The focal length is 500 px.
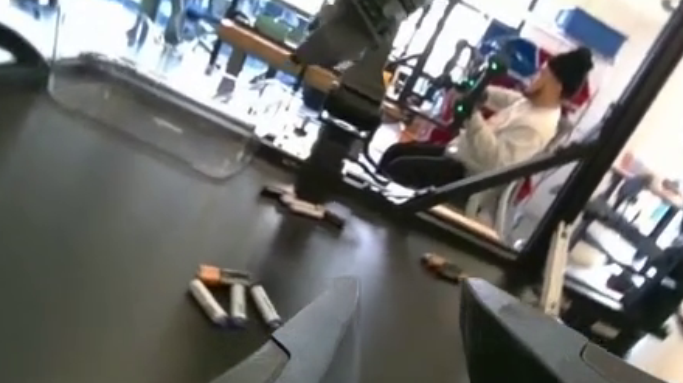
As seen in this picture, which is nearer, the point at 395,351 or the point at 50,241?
the point at 50,241

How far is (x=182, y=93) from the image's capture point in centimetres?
80.7

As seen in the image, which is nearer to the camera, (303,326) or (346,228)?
(303,326)

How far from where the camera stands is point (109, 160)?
22.26 inches

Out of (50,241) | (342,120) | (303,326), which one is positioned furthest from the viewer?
(342,120)

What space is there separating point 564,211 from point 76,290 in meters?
0.724

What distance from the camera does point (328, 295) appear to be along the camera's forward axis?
0.091 m

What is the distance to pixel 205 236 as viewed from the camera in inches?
20.25

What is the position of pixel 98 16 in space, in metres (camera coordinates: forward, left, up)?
(3.770, 1.764, 1.274)

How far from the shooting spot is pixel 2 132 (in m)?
0.514

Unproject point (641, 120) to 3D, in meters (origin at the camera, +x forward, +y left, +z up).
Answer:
(0.748, -0.458, 0.109)

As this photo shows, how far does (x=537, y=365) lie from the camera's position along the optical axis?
2.60 inches

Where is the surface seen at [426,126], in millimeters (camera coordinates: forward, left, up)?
(2734, -462, 352)

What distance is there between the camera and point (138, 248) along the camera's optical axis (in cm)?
44.6

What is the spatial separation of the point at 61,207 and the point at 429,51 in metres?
2.871

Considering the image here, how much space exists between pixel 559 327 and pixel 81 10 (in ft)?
14.370

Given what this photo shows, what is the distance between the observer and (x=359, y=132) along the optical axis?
733 mm

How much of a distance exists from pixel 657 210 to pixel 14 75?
3.822 metres

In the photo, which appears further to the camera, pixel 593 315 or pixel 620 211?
pixel 620 211

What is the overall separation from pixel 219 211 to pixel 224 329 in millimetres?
203

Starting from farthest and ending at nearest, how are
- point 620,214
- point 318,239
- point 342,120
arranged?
point 620,214, point 342,120, point 318,239

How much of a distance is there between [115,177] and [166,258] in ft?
0.461

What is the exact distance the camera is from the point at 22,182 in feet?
1.493
